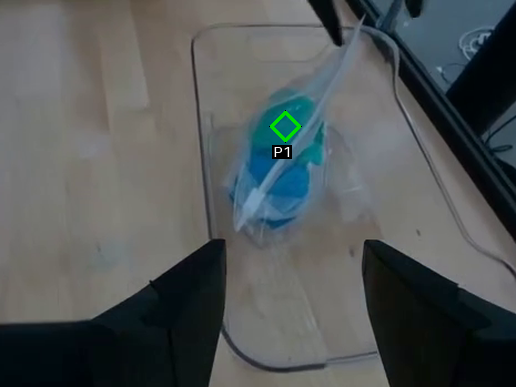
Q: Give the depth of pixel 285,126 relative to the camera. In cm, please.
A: 28.0 centimeters.
